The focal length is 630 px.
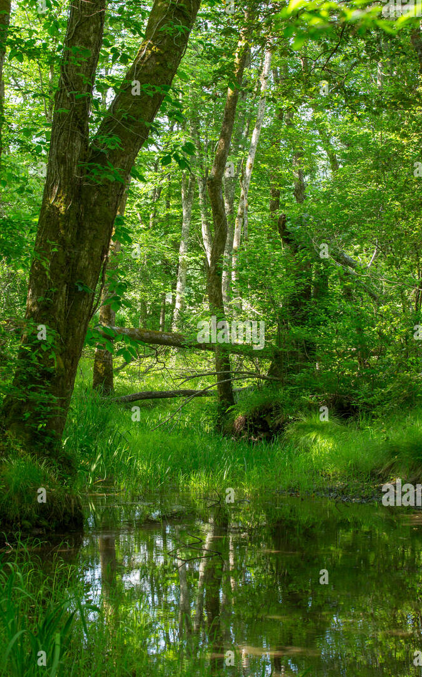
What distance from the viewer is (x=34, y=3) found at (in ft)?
21.5

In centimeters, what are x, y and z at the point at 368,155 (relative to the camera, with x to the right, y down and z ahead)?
(437, -508, 1748)

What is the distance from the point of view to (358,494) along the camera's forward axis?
8759mm

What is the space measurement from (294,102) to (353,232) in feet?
17.5

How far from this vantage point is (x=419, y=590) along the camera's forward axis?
454cm

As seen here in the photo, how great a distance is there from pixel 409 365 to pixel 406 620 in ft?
19.4

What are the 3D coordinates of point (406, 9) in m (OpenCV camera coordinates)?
(1.12, -1.87, 3.61)

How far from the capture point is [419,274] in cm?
1099

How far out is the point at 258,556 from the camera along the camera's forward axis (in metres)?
5.55

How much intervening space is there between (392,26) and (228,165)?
9.59 m

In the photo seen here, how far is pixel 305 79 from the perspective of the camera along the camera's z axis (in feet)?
26.5

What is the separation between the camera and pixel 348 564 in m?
5.25

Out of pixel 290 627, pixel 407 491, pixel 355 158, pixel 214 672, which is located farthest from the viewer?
pixel 355 158

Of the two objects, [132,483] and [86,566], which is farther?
[132,483]

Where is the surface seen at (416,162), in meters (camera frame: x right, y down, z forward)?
(3.28, -2.82, 10.03)

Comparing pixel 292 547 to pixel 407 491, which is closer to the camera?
pixel 292 547

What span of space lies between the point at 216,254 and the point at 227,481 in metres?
5.32

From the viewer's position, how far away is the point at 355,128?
22.9 meters

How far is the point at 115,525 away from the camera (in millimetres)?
6617

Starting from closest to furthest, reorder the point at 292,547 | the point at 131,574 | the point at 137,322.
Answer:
the point at 131,574 → the point at 292,547 → the point at 137,322

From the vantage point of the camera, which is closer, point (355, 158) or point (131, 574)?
point (131, 574)

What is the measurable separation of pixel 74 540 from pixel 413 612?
126 inches

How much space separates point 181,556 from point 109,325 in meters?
7.94
